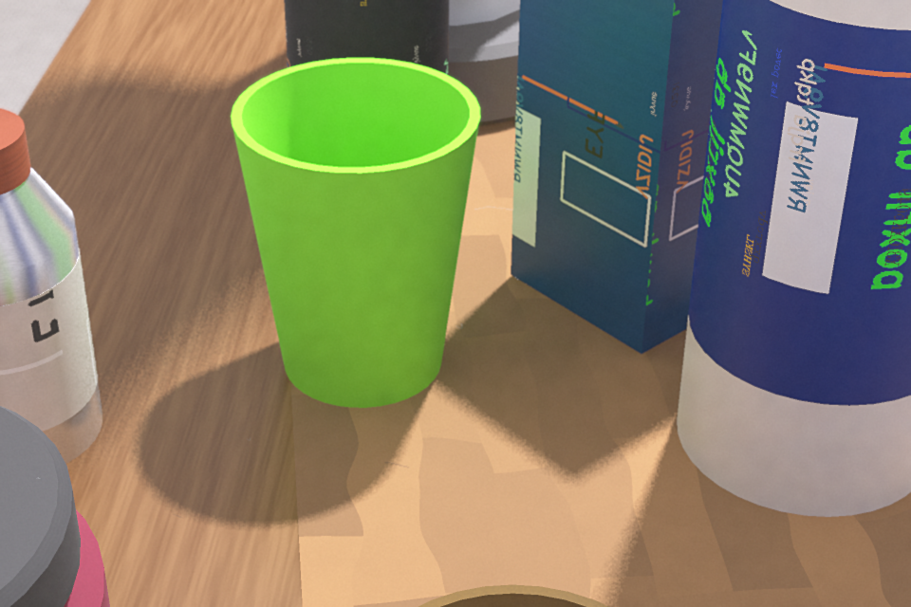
How far is the cup seen at (359, 226) away from the surface at (704, 352) in inches? 4.1
Distance of the surface at (704, 352) from the lens in inches? 17.9
How far into the scene is the cup seen at (359, 226), counting from the camera in inches? 17.7
does the surface at (19, 378) sit further than 39 inches away from the lens No
If I'm looking through this camera, how far away is the surface at (337, 145) in inches? 19.9
Looking at this photo, what's the depth of the surface at (622, 82) in inches? 18.9
